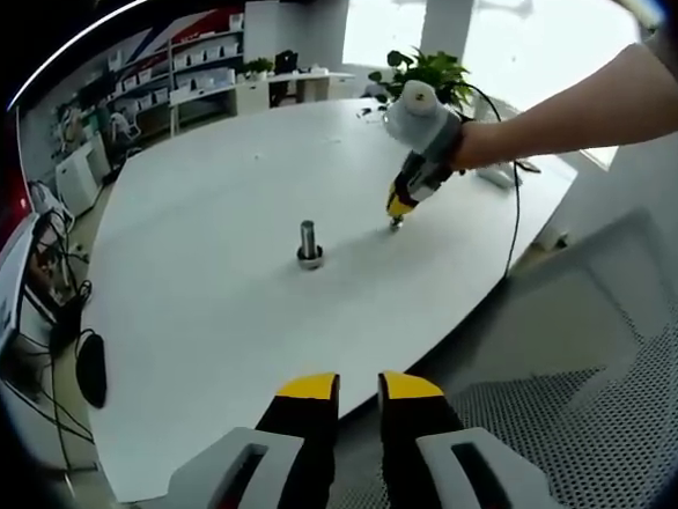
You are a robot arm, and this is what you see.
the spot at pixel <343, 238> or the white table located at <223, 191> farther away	the white table located at <223, 191>
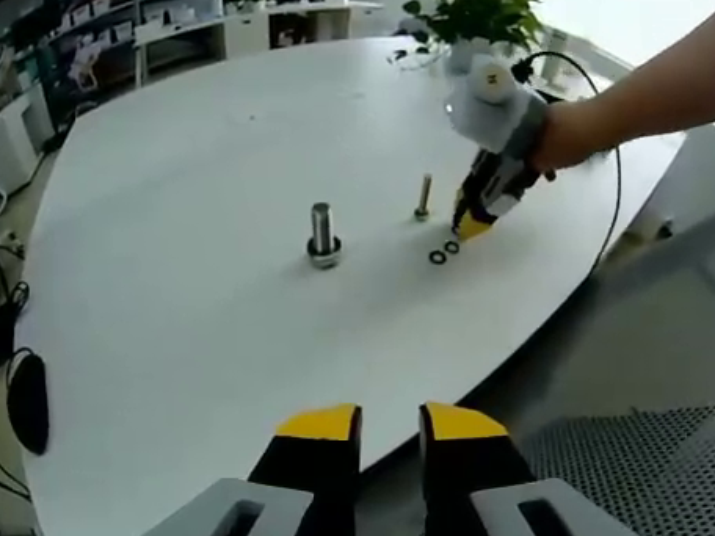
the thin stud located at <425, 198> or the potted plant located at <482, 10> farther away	the potted plant
